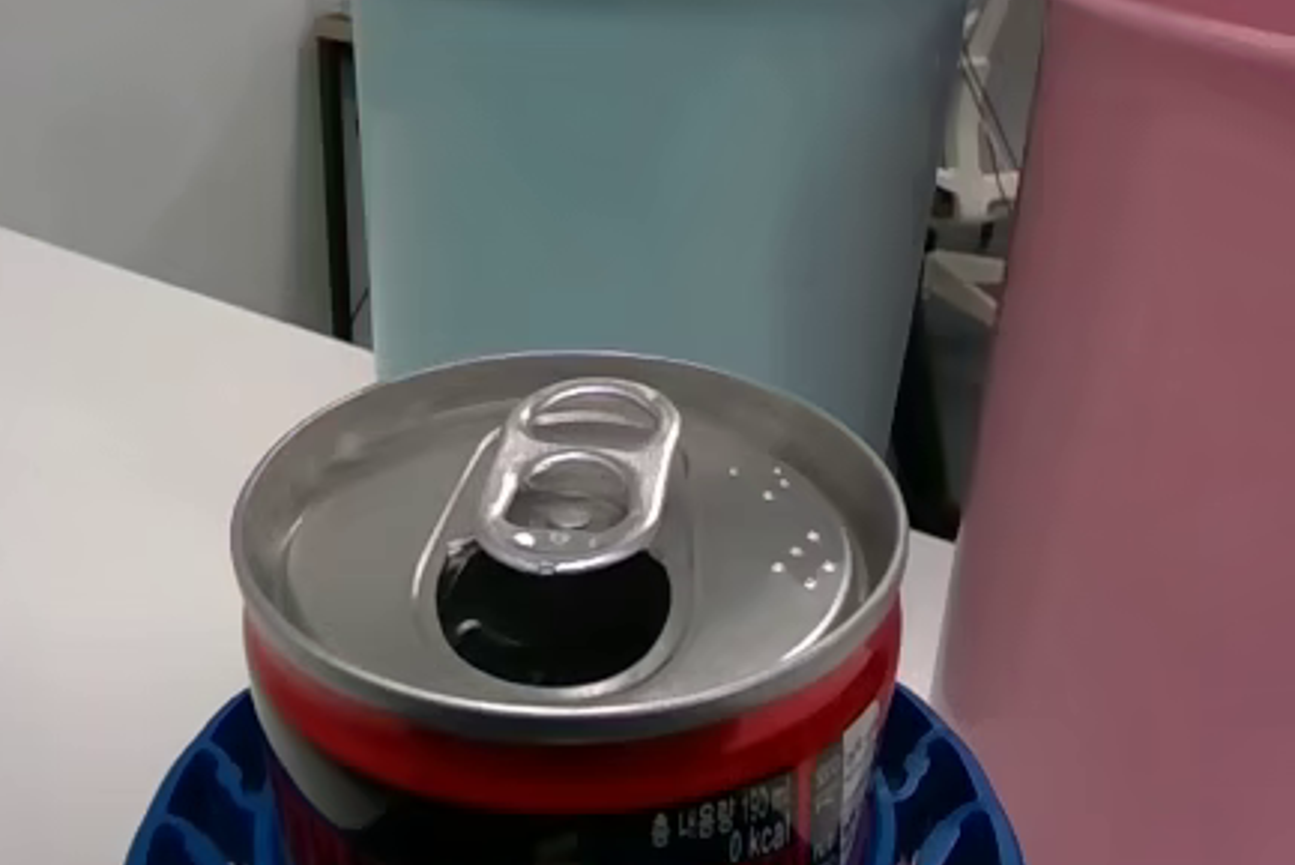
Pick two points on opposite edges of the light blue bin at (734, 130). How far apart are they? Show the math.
True span ≈ 14.0 cm
Edge pixels: (359, 100), (933, 186)
Apparent span = √((933 − 359)² + (186 − 100)²) = 580 px
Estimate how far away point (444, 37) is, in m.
0.25
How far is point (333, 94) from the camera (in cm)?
189.2
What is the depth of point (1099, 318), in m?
0.22
